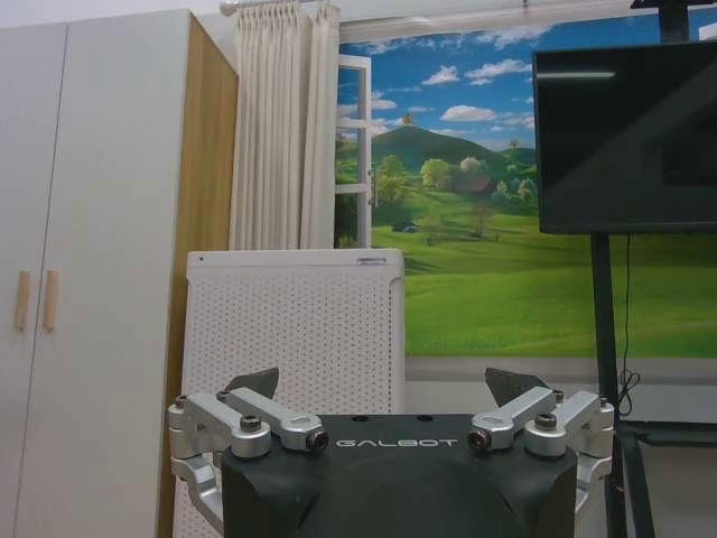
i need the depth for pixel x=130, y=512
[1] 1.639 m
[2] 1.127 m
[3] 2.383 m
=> 2
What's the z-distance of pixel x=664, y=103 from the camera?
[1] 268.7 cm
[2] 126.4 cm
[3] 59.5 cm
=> 2
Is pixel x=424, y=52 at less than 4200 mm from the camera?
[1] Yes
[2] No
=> 1
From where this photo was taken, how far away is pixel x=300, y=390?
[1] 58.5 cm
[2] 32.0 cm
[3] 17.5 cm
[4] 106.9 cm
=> 4
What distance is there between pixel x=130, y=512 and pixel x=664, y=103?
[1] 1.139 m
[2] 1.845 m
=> 2
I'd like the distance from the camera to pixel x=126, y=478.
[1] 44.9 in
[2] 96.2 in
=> 1
